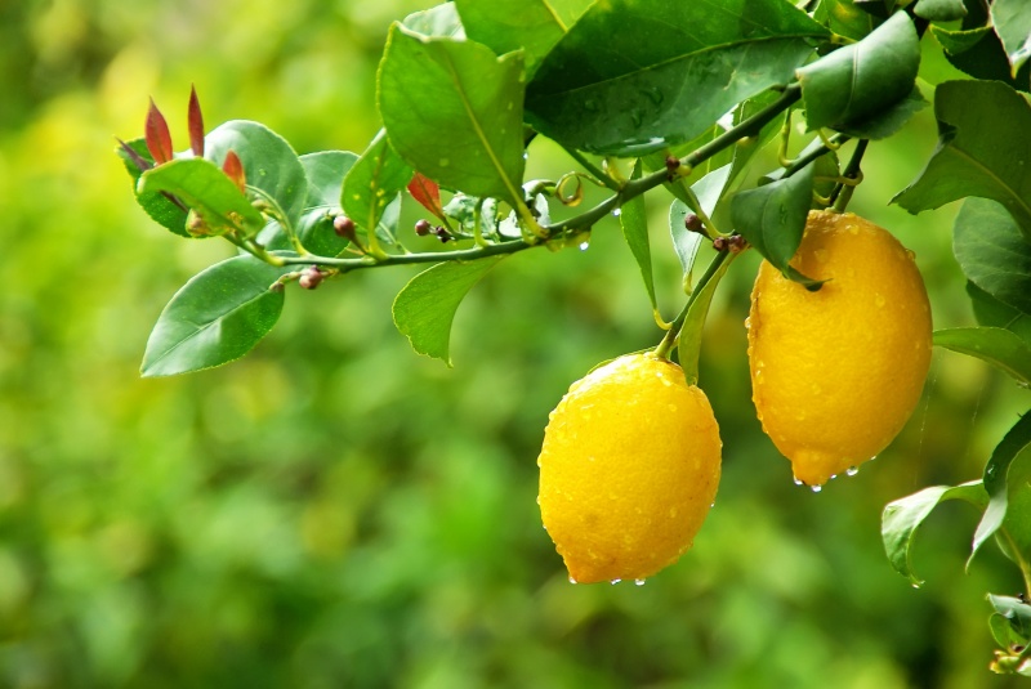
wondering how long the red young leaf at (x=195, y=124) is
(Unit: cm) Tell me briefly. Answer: Maybe 2.3cm.
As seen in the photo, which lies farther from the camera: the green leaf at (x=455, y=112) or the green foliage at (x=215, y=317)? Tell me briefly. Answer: It would be the green foliage.
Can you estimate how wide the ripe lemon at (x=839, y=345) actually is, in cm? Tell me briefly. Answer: My estimate is 6.1cm.
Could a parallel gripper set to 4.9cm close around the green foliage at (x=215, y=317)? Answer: yes
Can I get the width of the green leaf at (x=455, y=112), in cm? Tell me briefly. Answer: Around 4.7cm, I'd say.
